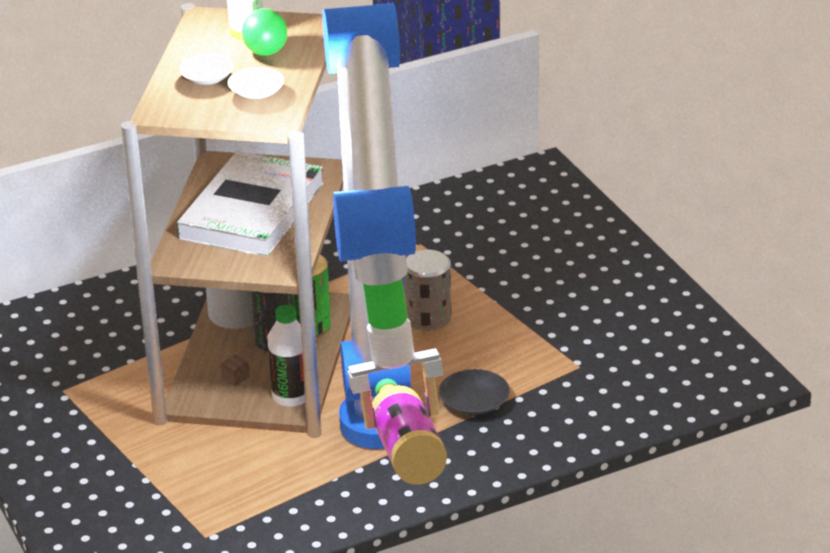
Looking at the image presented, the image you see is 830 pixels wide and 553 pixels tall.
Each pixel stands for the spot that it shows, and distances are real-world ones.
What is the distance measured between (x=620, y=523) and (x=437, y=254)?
79.9 cm

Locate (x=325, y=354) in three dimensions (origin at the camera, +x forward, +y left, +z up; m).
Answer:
(3.755, 0.138, -0.121)

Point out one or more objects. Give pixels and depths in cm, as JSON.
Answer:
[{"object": "block", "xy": [235, 370], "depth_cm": 368.0}]

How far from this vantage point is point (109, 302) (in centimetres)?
391.1

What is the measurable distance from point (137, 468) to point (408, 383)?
1.368ft

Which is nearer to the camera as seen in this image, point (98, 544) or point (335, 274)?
point (98, 544)

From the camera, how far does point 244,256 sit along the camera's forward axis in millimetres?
3533

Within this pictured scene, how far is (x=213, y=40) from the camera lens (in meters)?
3.548

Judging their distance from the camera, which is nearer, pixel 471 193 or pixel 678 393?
pixel 678 393

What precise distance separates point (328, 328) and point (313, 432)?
0.251 m

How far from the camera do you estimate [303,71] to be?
3466mm

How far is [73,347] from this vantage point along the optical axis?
150.07 inches

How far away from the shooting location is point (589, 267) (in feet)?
12.986

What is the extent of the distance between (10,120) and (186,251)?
2133 millimetres

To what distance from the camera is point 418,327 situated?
381.8cm

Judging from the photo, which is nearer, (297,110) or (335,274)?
(297,110)

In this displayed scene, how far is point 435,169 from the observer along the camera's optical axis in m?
4.287

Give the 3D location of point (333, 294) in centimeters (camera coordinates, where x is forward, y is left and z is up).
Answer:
(388.9, 13.1, -2.8)
